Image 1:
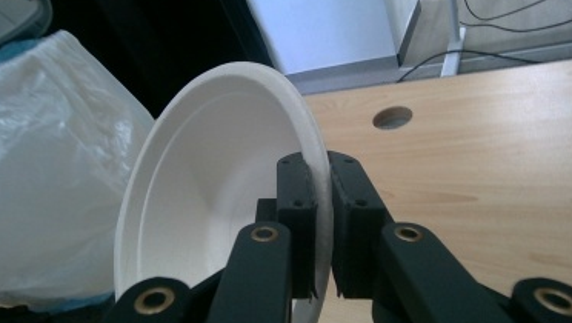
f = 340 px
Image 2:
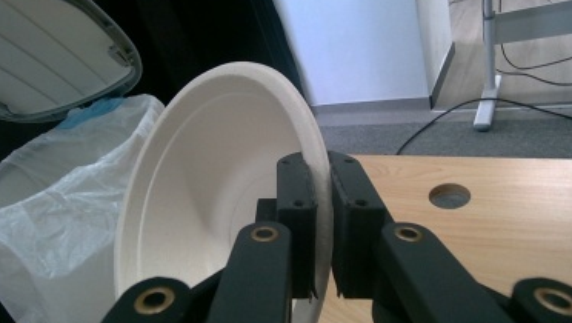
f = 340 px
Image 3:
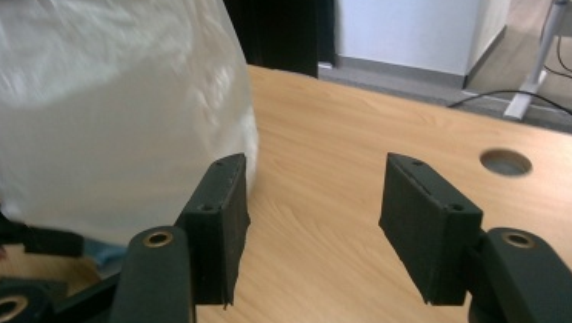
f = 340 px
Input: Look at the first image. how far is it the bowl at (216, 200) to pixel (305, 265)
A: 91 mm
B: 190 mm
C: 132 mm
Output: C
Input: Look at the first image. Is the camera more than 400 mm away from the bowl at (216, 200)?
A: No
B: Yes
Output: A
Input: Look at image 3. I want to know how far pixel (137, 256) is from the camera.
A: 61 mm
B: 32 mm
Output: A
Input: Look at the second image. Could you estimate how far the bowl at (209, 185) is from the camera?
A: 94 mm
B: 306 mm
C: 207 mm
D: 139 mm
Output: C
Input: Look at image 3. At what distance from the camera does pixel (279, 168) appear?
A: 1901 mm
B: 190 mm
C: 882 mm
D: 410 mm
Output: D
